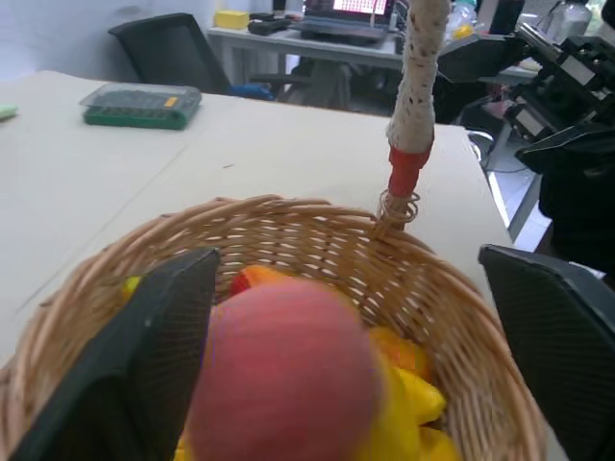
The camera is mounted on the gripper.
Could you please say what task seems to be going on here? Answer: A gripper seems to be picking up or placing a round pinkish-red object at a basket.
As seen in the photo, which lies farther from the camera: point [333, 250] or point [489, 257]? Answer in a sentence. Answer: I'd go with point [333, 250].
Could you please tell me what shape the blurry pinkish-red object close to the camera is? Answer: It looks roughly round.
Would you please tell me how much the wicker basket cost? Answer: I'm sorry, but the photo can't tell me how much the basket cost.
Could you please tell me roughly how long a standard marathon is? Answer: About 42.2 kilometres.
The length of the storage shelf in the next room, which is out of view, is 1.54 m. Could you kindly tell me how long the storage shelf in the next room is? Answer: The storage shelf in the next room is 1.54 m long.
